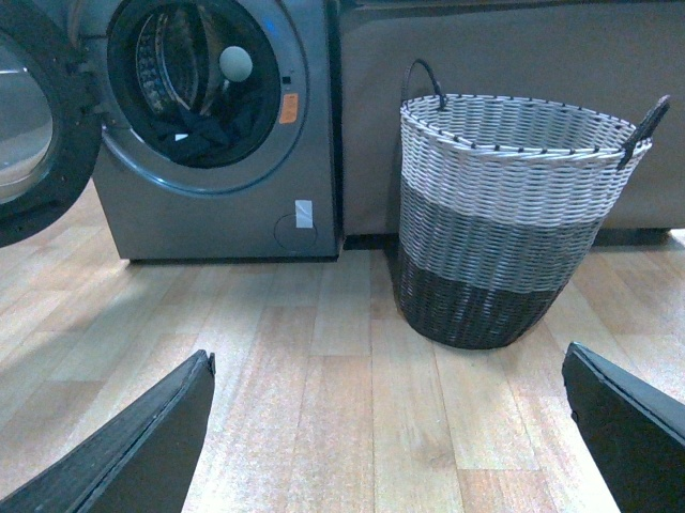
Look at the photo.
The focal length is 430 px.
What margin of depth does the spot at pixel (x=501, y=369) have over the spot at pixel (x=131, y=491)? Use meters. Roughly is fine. About 0.76 meters.
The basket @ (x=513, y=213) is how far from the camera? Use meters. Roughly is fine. That's 0.69 meters.
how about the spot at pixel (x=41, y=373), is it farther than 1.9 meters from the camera No.
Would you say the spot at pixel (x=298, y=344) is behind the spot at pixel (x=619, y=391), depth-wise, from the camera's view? Yes.
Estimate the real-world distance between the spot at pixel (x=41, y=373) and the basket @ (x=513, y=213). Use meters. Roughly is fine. Somewhere around 0.95 meters.
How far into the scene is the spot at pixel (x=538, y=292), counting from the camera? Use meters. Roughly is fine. Looks like 0.77 meters.
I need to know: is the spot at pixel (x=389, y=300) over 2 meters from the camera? No.
